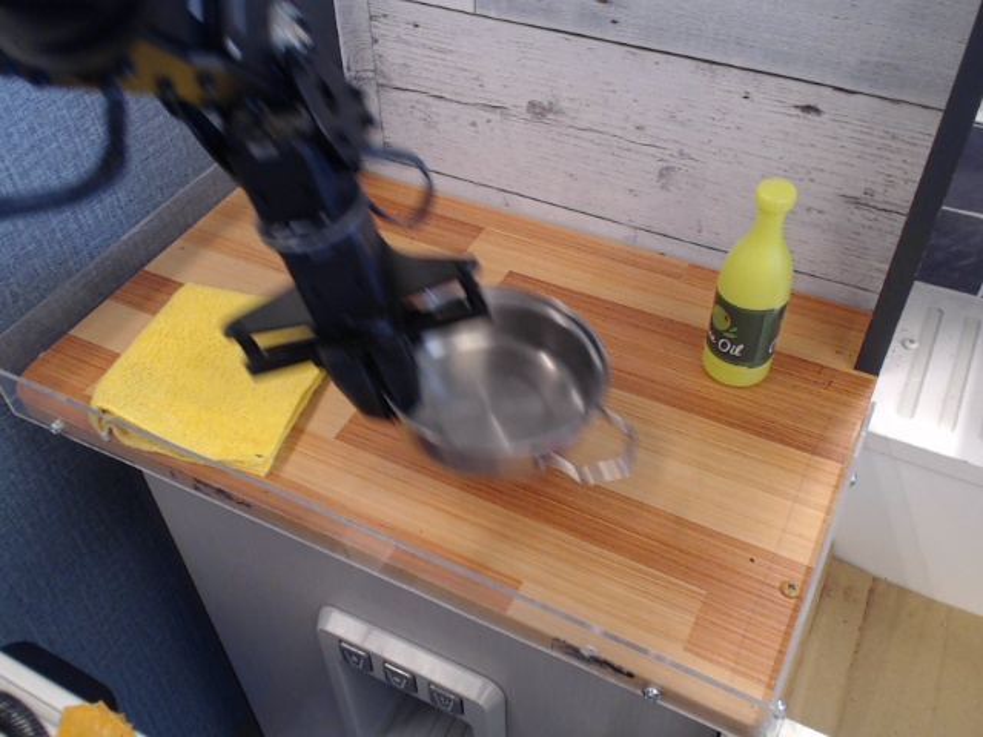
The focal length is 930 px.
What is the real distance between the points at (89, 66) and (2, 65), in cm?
1.9
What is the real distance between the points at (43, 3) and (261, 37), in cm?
7.6
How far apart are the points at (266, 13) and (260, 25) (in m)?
0.006
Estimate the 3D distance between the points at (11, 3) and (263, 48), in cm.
7.6
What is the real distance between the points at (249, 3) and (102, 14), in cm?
6.6
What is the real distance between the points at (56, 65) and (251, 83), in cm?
6.7
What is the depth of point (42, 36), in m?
0.20
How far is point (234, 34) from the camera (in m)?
0.25
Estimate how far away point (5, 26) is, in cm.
19.7
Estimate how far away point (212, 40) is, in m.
0.24
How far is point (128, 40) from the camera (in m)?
0.21
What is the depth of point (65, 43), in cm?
20.1
